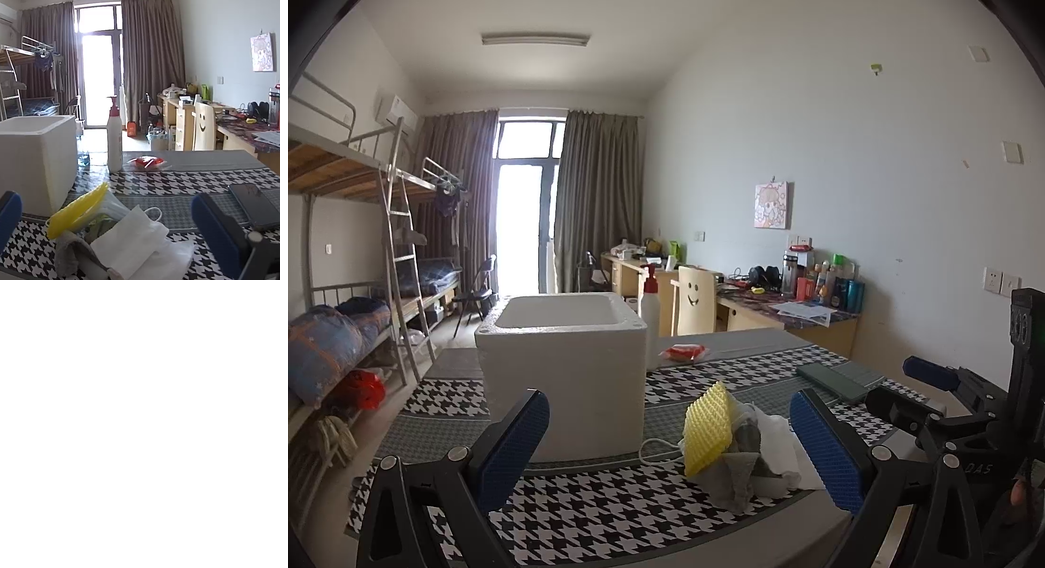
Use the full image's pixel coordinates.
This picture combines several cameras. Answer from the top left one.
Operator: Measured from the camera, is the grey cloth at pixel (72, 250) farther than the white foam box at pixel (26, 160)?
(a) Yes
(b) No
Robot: b
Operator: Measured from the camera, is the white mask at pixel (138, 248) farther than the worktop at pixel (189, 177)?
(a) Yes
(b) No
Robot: b
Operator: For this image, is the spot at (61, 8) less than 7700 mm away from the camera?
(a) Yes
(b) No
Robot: a
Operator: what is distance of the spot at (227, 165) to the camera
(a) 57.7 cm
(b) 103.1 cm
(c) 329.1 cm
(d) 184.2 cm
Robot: a
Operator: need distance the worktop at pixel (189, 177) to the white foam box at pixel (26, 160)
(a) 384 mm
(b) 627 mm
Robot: a
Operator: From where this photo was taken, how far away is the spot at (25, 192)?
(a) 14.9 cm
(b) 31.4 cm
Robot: b
